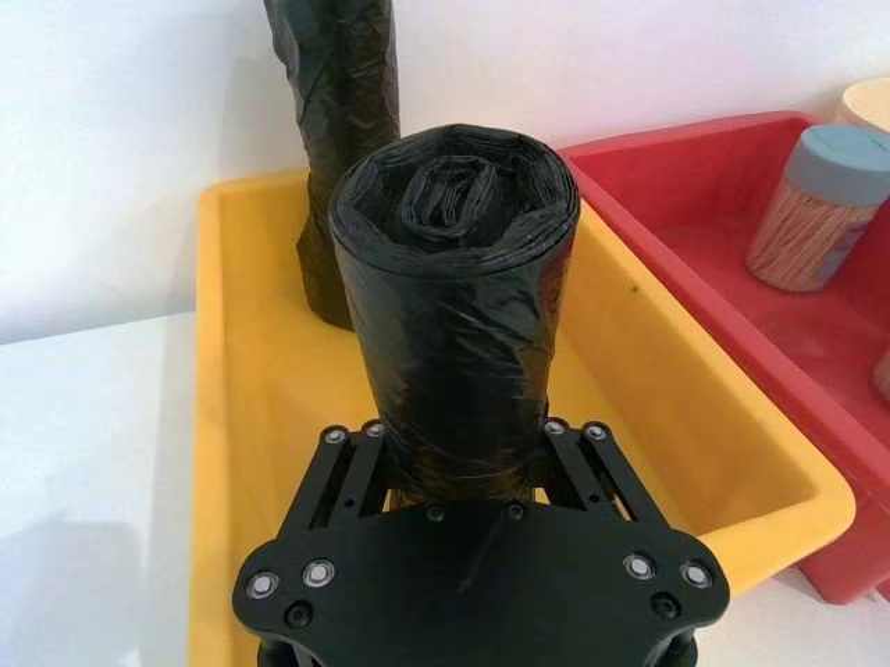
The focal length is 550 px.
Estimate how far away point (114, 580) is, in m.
0.21
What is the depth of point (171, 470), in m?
0.24
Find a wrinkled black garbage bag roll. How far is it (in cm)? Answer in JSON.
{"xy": [460, 277], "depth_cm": 8.7}
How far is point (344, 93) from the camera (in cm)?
21.2
